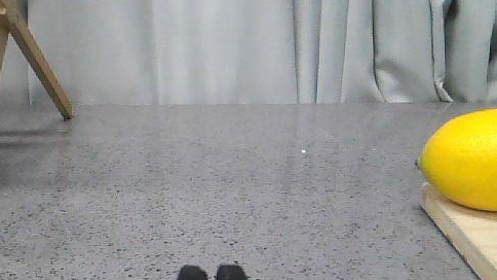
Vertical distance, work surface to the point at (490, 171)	5.3cm
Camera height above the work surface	17.1cm
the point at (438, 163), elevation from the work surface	4.9cm
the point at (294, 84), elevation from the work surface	2.5cm
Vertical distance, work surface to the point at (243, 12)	12.0cm
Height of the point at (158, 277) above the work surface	0.0cm
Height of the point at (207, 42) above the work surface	8.2cm
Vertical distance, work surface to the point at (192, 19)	11.2cm
